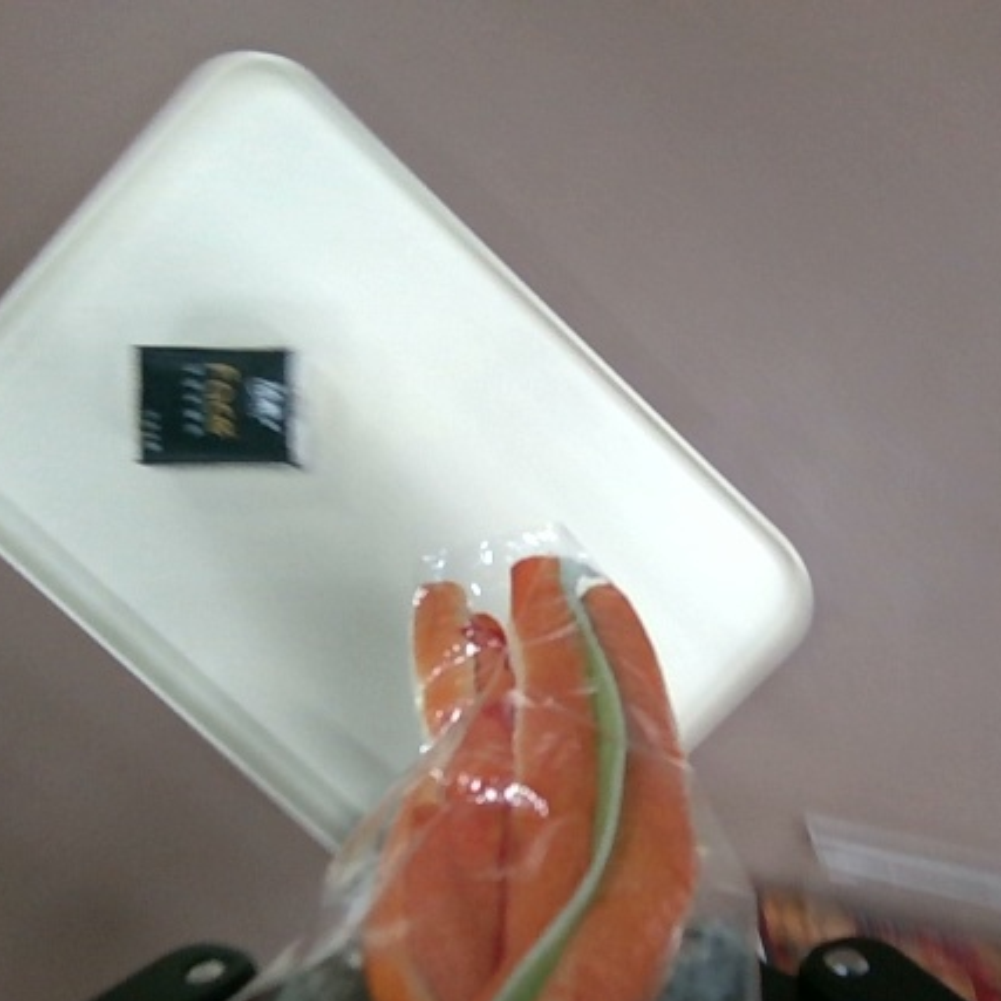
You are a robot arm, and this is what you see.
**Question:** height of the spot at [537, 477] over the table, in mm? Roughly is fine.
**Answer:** 0 mm

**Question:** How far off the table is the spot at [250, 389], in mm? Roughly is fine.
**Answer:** 29 mm

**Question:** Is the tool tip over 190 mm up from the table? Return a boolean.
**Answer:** True

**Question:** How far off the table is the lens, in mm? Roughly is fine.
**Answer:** 447 mm

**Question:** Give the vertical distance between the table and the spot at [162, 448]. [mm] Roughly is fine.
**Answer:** 30 mm

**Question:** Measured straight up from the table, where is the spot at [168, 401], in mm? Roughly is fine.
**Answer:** 30 mm

